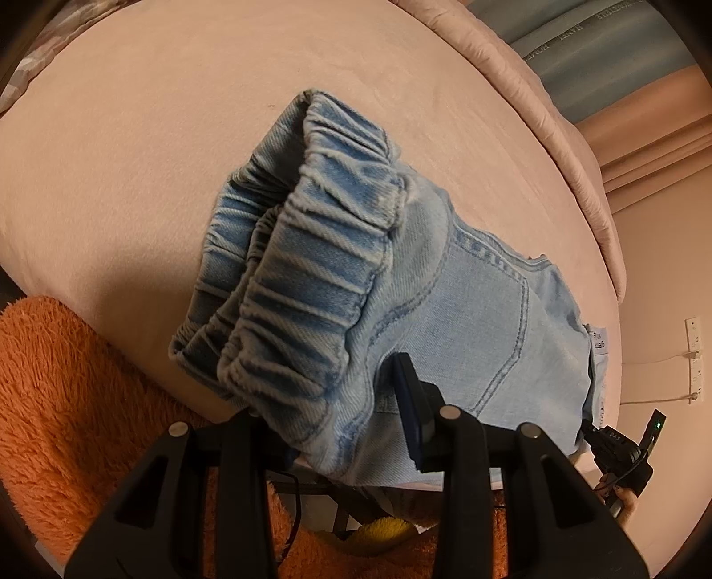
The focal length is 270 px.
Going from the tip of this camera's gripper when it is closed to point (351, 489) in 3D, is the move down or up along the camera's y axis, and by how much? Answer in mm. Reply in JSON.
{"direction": "down", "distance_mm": 362}

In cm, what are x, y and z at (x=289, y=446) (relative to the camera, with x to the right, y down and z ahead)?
(-1.9, 4.5, 6.9)

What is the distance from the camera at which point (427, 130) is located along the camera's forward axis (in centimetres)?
19.9

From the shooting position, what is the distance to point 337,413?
0.077 meters

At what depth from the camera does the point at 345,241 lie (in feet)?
0.226

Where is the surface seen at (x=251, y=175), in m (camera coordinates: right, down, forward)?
(-0.041, -0.046, 0.096)

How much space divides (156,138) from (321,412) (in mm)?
142

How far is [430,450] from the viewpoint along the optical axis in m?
0.065

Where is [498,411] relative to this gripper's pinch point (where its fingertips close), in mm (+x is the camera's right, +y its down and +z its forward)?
(97, 47, 23)

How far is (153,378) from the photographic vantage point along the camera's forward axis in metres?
0.085

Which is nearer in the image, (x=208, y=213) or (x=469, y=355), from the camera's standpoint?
(x=208, y=213)

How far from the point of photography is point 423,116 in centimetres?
20.3

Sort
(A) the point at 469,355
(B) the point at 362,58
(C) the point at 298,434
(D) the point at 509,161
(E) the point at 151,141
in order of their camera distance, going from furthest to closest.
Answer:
(D) the point at 509,161 → (B) the point at 362,58 → (A) the point at 469,355 → (E) the point at 151,141 → (C) the point at 298,434

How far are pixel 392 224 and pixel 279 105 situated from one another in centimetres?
12.0

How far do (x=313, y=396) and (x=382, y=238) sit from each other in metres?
0.047

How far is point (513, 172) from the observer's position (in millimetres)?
282

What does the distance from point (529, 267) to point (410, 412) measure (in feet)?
0.633

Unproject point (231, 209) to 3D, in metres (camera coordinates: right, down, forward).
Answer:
(-0.050, -0.033, 0.098)

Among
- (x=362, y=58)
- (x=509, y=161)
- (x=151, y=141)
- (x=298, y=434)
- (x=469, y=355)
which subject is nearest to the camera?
(x=298, y=434)

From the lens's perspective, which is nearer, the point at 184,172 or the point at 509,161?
the point at 184,172

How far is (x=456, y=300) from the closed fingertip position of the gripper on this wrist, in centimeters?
6.2

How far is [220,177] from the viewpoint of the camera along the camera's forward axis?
0.106m

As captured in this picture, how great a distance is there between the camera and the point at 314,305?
2.72 inches

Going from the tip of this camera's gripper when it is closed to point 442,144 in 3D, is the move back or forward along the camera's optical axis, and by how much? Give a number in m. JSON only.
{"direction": "forward", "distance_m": 0.074}

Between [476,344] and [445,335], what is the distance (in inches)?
1.00

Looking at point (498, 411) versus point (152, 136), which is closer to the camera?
point (152, 136)

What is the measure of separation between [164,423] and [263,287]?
0.275ft
